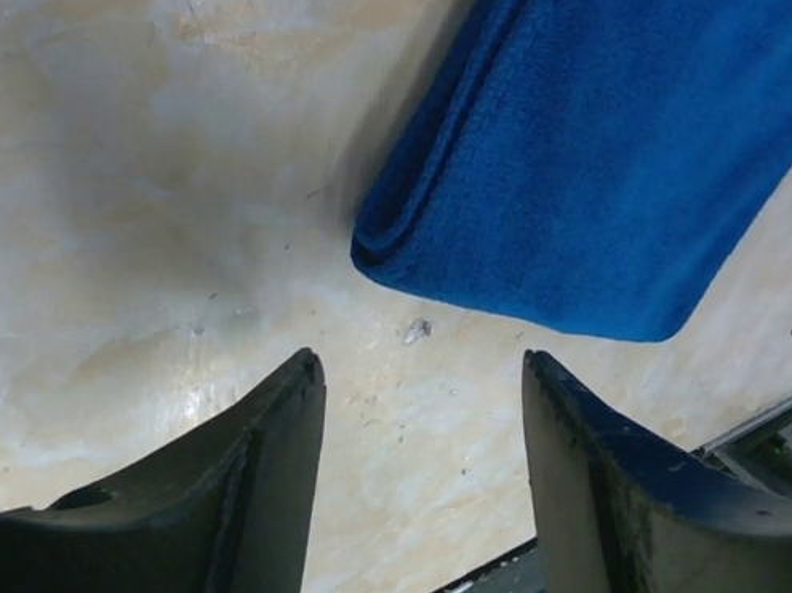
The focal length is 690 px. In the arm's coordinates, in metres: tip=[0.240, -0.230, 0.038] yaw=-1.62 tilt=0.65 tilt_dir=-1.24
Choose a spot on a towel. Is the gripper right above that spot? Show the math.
Towel: pixel (680, 15)
Spot straight below the gripper: (350, 296)
Error right in the picture: about 0.087 m
Error up in the picture: about 0.056 m
Picture right, in the arm's axes = (cos(yaw), sin(yaw)) = (cos(-1.62), sin(-1.62)) = (-0.049, -0.999)
Picture up, in the arm's axes = (-sin(yaw), cos(yaw)) = (0.999, -0.049)
Move = error right * picture right + error up * picture up = 0.087 * (-0.049, -0.999) + 0.056 * (0.999, -0.049) = (0.052, -0.090) m
Target = tip + move = (0.240, -0.230) + (0.052, -0.090) = (0.292, -0.320) m
Length of the move = sqrt(0.052^2 + (-0.090)^2) = 0.104 m
Lined up (within 0.02 m)? 0.104 >= 0.02, so no
